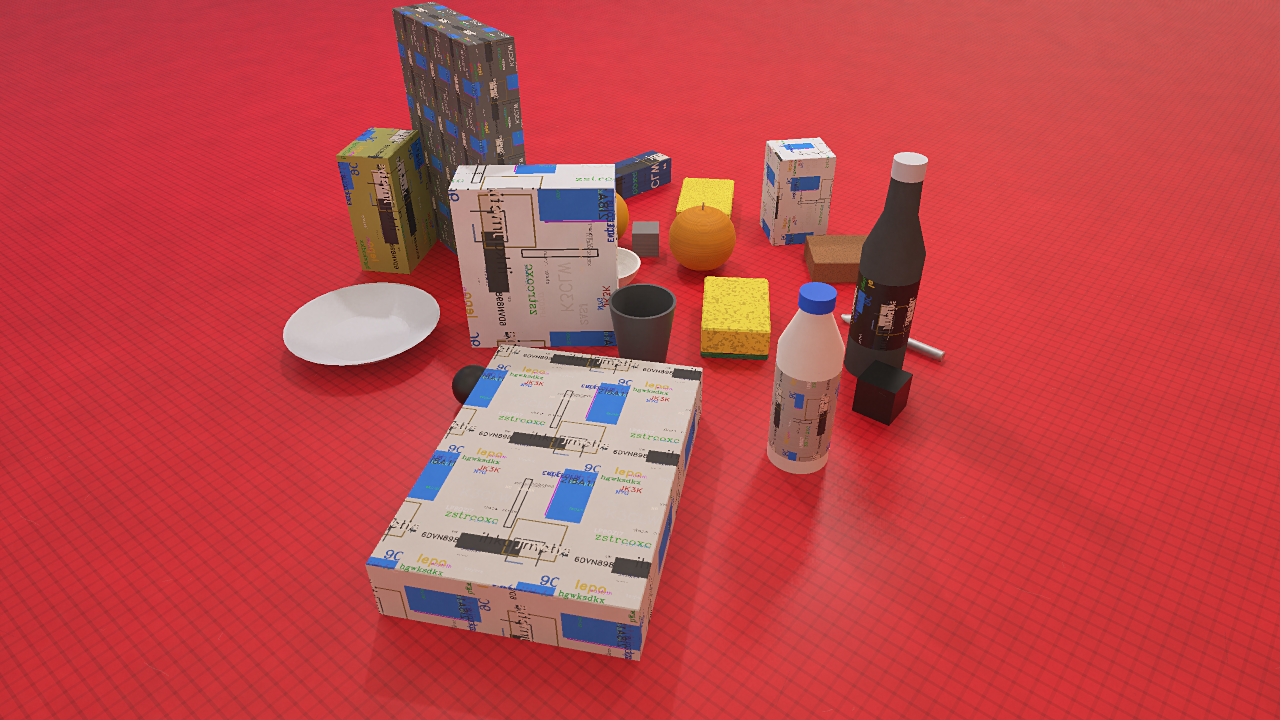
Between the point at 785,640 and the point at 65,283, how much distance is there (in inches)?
38.64

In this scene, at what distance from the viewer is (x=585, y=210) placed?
2.753 feet

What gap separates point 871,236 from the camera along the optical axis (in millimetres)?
810

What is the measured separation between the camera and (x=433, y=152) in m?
1.047

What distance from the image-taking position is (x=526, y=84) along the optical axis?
1.686 meters

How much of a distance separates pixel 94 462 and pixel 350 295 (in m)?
0.315

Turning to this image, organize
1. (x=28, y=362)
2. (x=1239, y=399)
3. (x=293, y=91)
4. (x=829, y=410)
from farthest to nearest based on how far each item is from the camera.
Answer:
1. (x=293, y=91)
2. (x=28, y=362)
3. (x=1239, y=399)
4. (x=829, y=410)

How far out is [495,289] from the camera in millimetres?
891

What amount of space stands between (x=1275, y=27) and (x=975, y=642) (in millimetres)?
2079

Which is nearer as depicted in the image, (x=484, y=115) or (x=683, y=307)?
(x=484, y=115)

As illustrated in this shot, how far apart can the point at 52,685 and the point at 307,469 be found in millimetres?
247

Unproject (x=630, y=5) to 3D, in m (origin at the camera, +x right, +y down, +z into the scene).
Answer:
(-0.025, -0.925, 2.211)

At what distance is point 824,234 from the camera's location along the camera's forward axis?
1.122m

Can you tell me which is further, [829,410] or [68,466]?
[68,466]

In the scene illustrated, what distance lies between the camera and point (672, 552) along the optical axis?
69.2 cm

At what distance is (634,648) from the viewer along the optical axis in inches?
23.66

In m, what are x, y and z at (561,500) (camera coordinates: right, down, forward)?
(-0.061, 0.110, 0.662)
